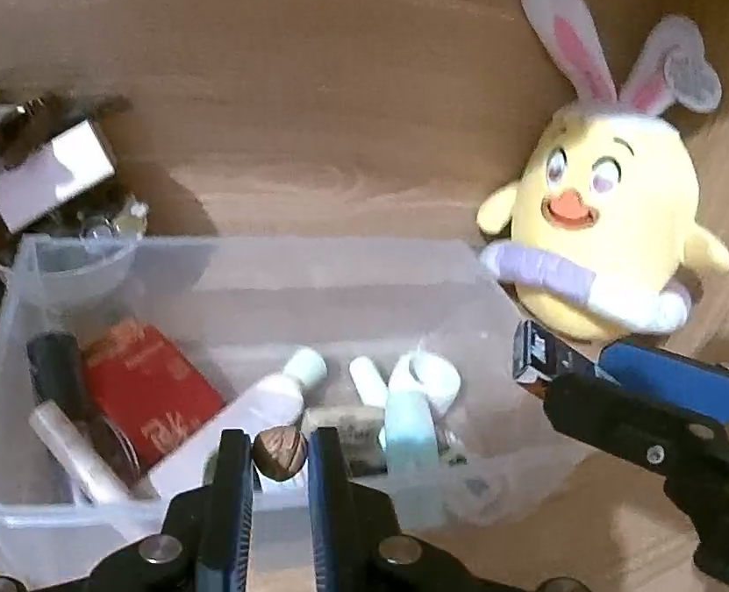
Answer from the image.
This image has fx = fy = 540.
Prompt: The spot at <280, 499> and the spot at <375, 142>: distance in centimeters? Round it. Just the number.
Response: 30

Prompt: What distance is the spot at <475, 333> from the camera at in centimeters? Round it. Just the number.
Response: 32

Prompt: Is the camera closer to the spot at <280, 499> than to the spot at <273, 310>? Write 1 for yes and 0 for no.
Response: 1

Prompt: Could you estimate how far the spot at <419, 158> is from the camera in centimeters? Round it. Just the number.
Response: 42

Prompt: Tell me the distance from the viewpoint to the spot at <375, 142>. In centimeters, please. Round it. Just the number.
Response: 40

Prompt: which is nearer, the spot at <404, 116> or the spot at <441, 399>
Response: spot at <441, 399>

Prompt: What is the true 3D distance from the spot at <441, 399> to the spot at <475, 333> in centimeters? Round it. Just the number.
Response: 5

